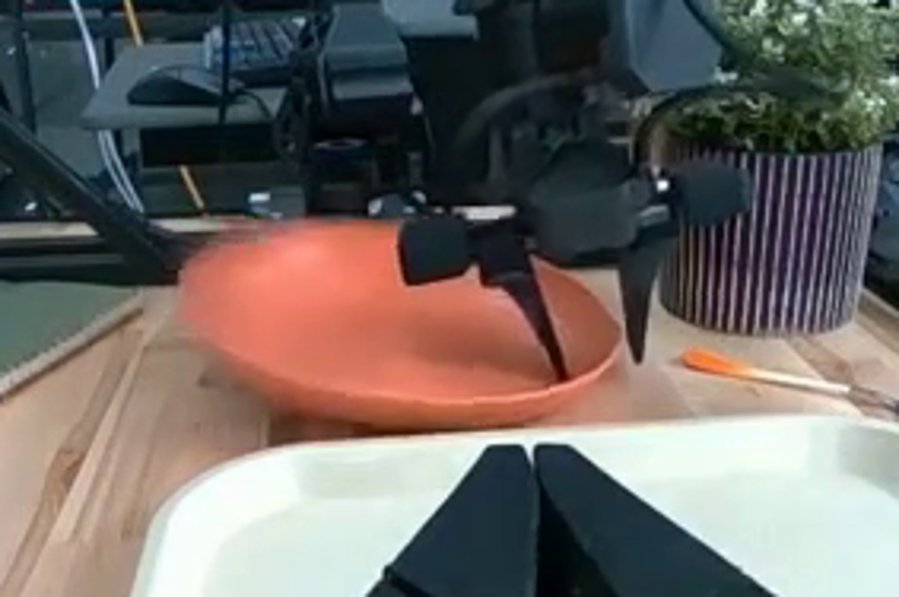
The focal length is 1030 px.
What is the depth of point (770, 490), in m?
0.489
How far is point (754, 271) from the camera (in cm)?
67.1
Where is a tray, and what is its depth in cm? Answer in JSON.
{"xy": [849, 509], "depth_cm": 47.3}
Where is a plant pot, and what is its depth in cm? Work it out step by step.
Location: (763, 271)
Edge pixels: (761, 331), (772, 153)
Size in pixels = sqrt((772 - 761)^2 + (331 - 153)^2) = 178 px
Real size: about 11.9 cm
Distance from the camera = focal length * real size / size in pixels = 1030 * 11.9 / 178 = 68.9 cm
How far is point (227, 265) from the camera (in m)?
0.661
